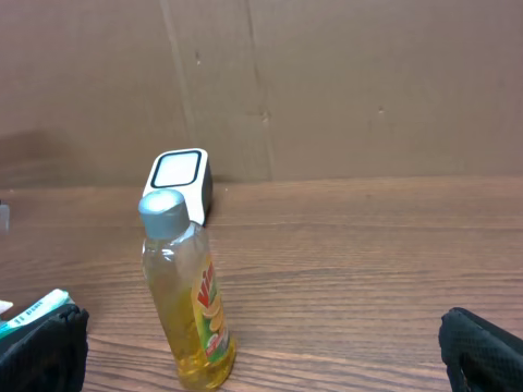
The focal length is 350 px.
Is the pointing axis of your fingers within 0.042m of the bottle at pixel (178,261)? nope
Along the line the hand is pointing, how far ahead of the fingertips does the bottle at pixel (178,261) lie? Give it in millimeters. 128mm
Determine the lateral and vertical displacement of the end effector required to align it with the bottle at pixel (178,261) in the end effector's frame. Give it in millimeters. 65mm left, then 71mm down
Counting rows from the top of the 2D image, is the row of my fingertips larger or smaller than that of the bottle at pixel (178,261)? larger
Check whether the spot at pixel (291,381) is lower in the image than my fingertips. yep
